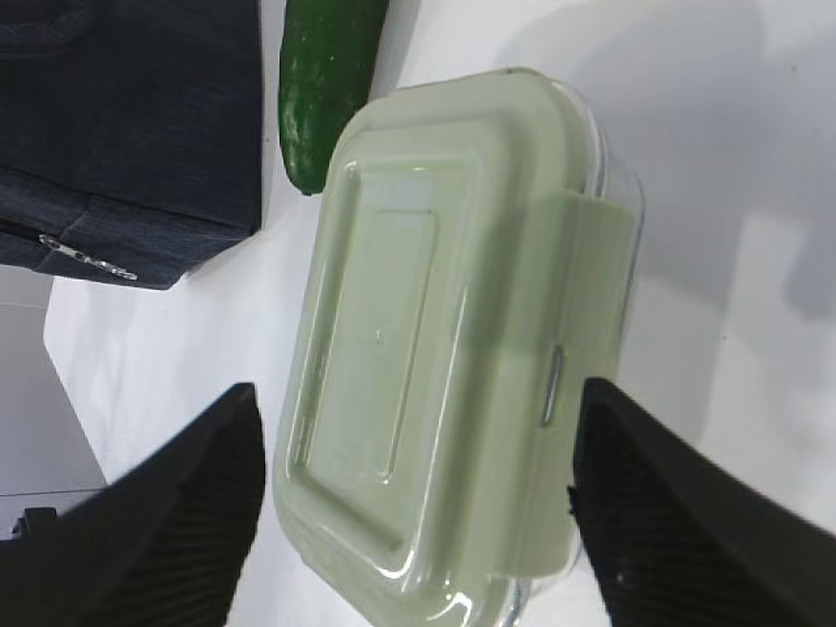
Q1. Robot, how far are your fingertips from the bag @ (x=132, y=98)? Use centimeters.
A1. 30 centimeters

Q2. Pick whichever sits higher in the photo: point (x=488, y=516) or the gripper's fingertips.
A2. The gripper's fingertips

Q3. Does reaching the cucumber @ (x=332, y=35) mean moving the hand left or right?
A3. Left

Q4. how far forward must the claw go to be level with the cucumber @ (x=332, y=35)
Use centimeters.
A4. 21 centimeters

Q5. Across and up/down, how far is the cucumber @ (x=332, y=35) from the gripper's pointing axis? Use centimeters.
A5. 3 centimeters to the left, 6 centimeters up

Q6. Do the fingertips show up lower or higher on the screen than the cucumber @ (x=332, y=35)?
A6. Lower

